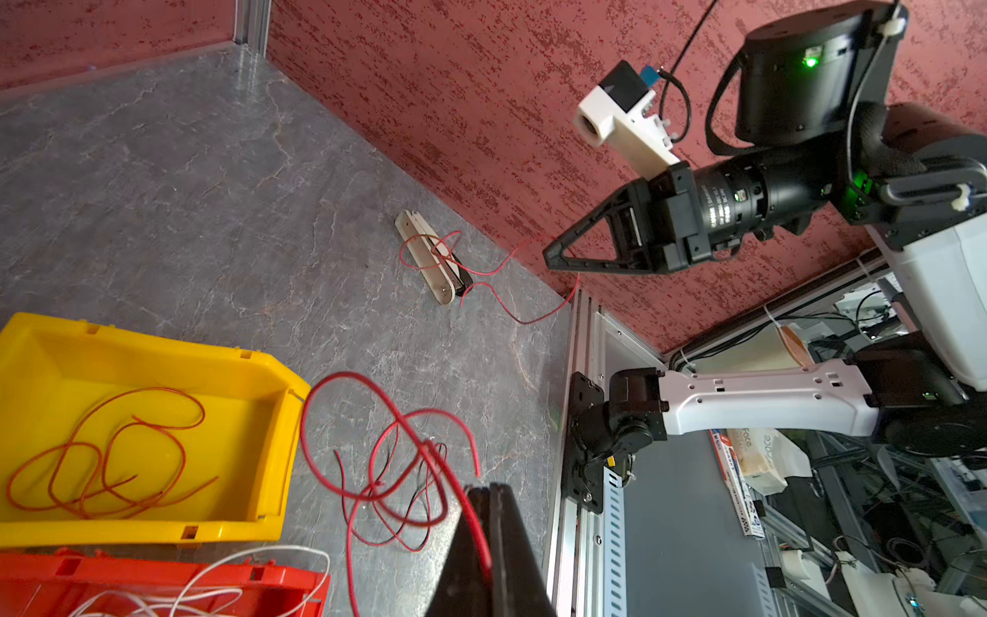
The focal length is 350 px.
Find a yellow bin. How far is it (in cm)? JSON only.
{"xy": [234, 457], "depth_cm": 30.0}
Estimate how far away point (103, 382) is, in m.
0.276
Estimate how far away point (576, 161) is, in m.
0.601
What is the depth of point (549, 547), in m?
0.429
